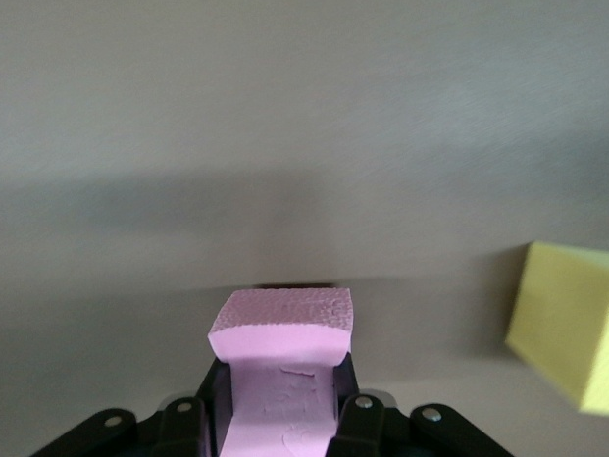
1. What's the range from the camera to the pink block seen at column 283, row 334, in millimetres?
139 millimetres.
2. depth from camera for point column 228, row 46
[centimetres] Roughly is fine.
19 centimetres.
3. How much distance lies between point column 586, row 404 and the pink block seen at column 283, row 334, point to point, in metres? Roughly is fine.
0.13 metres.
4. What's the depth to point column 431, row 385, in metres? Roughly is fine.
0.22 metres.
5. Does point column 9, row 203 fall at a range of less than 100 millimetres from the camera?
No.
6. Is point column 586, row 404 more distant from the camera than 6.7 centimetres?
Yes.
